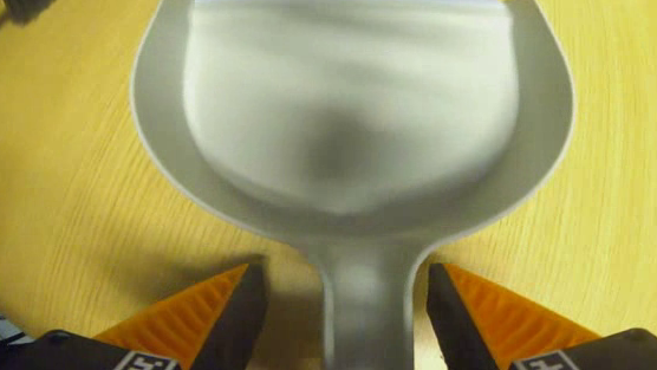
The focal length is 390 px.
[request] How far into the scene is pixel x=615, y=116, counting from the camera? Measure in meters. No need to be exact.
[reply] Approximately 0.18 m.
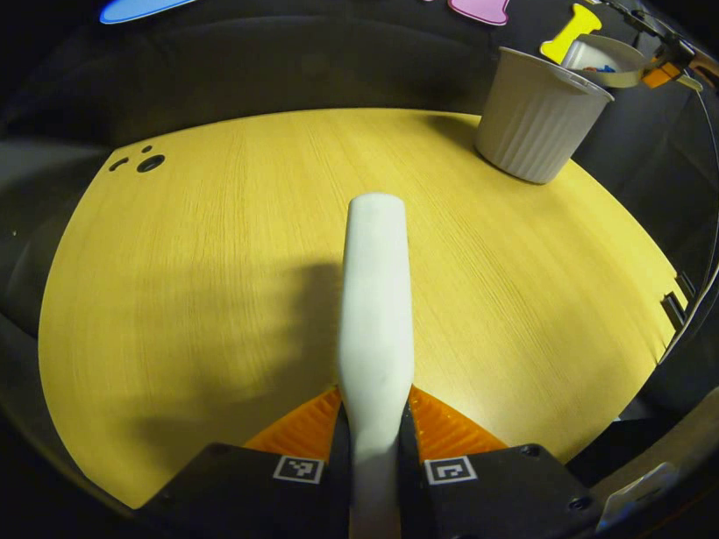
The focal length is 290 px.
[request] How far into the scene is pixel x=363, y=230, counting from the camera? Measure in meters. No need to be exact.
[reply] Approximately 0.14 m.
